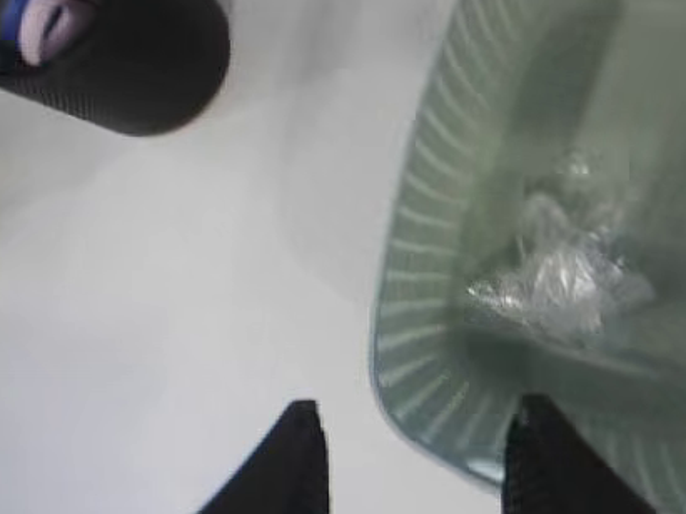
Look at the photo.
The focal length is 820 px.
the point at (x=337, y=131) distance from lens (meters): 0.364
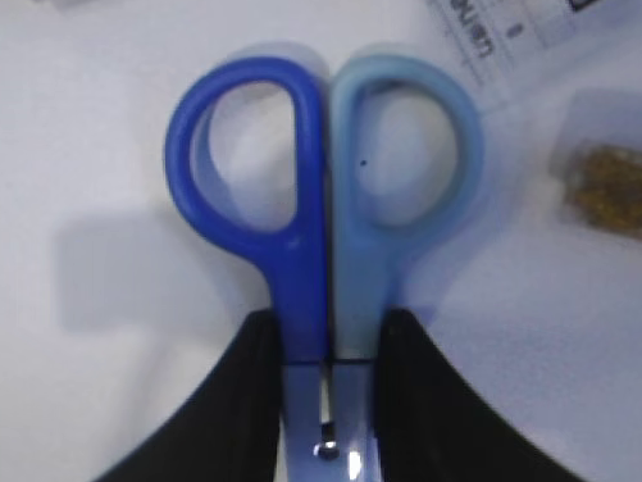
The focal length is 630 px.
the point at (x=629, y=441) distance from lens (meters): 0.127
